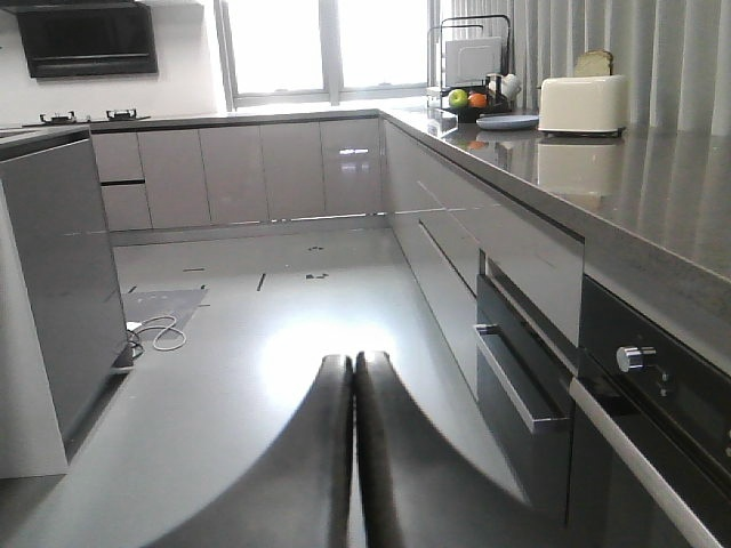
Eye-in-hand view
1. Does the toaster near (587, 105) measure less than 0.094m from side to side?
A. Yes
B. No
B
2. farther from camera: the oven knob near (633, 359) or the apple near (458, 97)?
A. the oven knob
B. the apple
B
